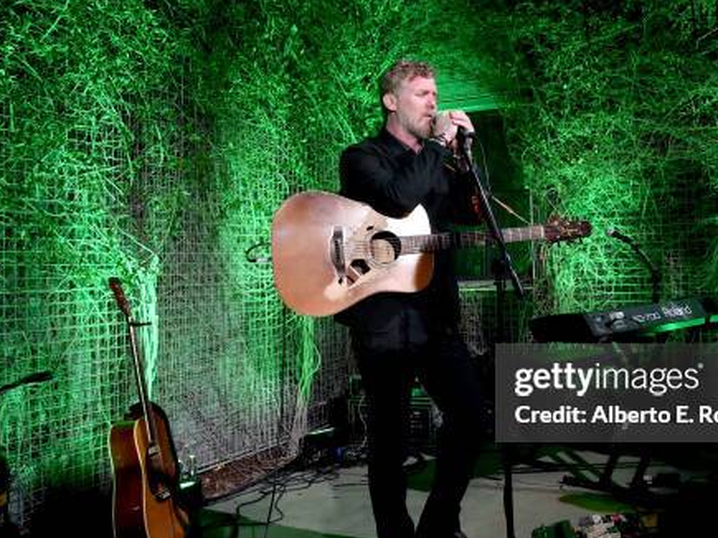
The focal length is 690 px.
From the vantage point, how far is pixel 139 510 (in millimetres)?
2884

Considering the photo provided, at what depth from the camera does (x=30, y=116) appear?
10.4 feet

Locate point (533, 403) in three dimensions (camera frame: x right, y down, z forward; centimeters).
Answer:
(116, 89, 448)

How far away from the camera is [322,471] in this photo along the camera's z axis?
448cm

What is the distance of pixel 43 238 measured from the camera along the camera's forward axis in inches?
129

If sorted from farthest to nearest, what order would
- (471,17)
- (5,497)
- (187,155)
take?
(471,17) > (187,155) > (5,497)

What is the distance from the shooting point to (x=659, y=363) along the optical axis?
408cm

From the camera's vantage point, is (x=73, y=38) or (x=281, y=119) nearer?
(x=73, y=38)

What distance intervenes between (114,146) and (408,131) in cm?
167

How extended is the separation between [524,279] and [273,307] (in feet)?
6.16

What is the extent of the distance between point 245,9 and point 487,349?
2857 mm

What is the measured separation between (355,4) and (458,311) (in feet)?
10.4

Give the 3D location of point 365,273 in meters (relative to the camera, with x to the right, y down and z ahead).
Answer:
(0.03, 0.02, 2.83)

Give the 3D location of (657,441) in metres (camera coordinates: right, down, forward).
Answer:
(1.87, 1.08, 4.20)

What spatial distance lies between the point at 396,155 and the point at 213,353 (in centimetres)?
209

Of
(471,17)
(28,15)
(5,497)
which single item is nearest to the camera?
(5,497)

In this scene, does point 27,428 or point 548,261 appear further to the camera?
point 548,261

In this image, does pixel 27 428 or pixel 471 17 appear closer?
pixel 27 428

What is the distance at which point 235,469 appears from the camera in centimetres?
439

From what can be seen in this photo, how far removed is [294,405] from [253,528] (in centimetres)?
145

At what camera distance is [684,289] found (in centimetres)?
448

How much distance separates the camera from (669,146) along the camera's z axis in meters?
4.45

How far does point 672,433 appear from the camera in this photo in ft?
13.9
